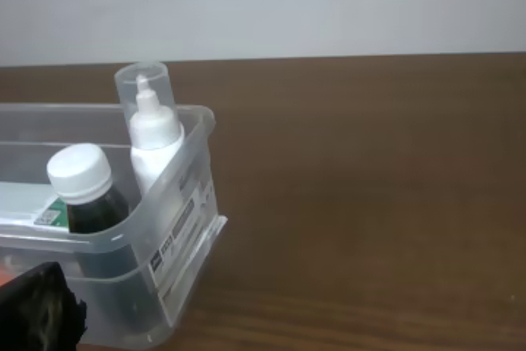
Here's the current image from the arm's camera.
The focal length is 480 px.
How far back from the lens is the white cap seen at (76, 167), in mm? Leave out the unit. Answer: 249
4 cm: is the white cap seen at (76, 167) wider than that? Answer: Nope.
